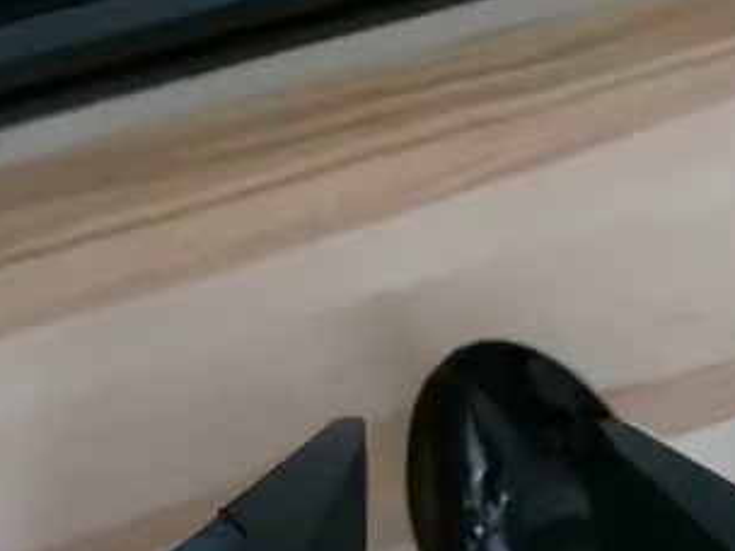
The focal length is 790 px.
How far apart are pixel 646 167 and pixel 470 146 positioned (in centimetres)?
3.7

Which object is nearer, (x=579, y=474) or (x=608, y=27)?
(x=579, y=474)

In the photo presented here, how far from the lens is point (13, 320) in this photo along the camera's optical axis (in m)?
0.150

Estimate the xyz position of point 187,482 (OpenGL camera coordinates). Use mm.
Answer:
(-33, -38, -144)

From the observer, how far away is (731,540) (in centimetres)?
6.6

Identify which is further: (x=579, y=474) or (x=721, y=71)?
(x=721, y=71)

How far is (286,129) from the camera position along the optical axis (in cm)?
15.8

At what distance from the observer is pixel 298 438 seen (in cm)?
14.7

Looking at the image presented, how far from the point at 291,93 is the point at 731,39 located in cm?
9.5

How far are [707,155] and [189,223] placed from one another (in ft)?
0.351

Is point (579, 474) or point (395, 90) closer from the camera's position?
point (579, 474)

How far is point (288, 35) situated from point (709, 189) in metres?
0.092

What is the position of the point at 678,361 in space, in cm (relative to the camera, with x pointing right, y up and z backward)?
(6.2, -1.7, -15.2)

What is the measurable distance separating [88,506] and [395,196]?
0.268 feet

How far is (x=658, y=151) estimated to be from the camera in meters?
0.161

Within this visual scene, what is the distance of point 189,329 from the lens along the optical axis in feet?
0.495

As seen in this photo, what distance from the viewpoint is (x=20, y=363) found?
0.149 metres

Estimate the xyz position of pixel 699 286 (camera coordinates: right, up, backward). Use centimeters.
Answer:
(6.8, -0.2, -15.6)

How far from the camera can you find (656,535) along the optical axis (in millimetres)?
77

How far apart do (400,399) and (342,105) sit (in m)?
0.060

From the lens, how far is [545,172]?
0.160 m
